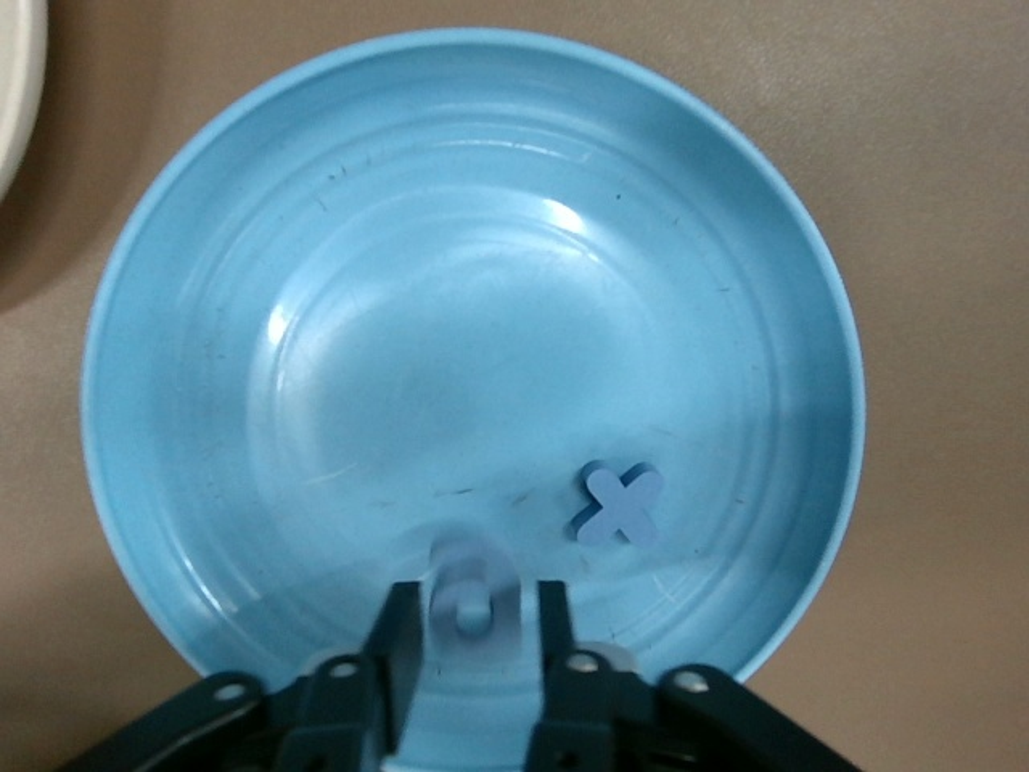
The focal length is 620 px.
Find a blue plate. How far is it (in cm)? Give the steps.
Location: (462, 266)
Opposite edges: (86, 363), (858, 347)
Size in the image = √((858 - 86)² + (363 - 347)²) = 772 px
Real size ≈ 19.0 cm
Depth = focal length · real size / size in the image = 620 · 19.0 / 772 = 15.3 cm
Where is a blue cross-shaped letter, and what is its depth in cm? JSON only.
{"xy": [623, 499], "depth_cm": 17.8}
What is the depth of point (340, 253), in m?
0.167
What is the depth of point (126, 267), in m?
0.148
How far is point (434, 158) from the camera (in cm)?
15.9
